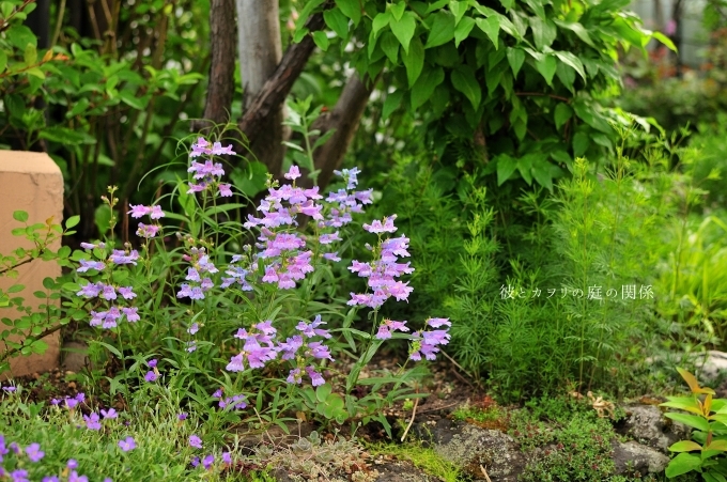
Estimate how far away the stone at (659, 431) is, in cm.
282.0
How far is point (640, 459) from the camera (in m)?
2.680
